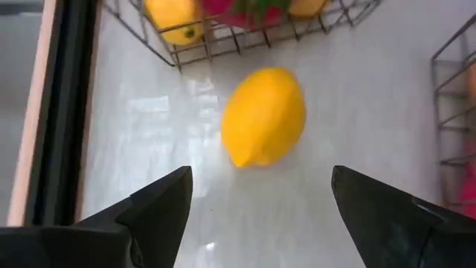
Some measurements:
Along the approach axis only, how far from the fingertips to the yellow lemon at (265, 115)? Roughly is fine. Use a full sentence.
In the pointing direction, the distance still to close between the jaws and the yellow lemon at (265, 115) is 4 cm.

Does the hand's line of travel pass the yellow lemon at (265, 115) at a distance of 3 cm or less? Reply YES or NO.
YES

